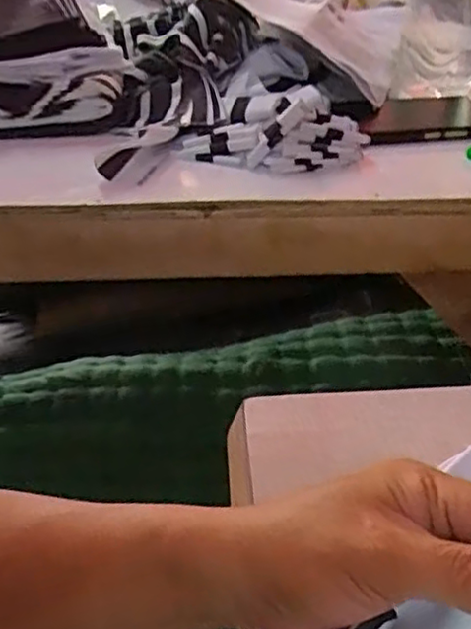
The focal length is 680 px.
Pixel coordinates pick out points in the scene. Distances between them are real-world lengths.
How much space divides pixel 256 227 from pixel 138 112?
0.17 m

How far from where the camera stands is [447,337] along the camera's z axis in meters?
1.05

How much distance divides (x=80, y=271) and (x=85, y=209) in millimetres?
59

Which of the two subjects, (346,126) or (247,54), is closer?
(346,126)

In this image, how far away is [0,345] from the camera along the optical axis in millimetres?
1434

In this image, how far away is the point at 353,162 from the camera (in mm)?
597

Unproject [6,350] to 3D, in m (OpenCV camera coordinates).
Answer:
(-0.460, 0.080, 1.411)

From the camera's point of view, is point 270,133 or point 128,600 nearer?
point 128,600

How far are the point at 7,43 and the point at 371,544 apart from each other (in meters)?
0.53

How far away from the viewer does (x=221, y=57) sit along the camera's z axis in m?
0.68

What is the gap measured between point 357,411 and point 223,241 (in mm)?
184

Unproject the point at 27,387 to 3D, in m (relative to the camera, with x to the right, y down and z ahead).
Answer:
(-0.330, 0.122, 1.104)

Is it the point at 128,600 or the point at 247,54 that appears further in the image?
the point at 247,54

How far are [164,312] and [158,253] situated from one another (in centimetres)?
77.2

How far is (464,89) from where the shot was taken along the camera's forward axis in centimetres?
72.3

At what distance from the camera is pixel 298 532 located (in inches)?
10.10

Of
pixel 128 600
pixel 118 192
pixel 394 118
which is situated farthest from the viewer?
pixel 394 118

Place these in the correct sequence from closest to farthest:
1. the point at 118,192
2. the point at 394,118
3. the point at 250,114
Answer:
the point at 118,192 → the point at 250,114 → the point at 394,118

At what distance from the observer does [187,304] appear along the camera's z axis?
4.319 feet

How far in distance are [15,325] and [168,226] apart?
1.04m

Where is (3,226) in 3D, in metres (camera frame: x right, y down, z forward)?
(-0.172, -0.063, 0.533)

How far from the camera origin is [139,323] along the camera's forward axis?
4.408 feet

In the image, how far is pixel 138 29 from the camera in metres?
0.74
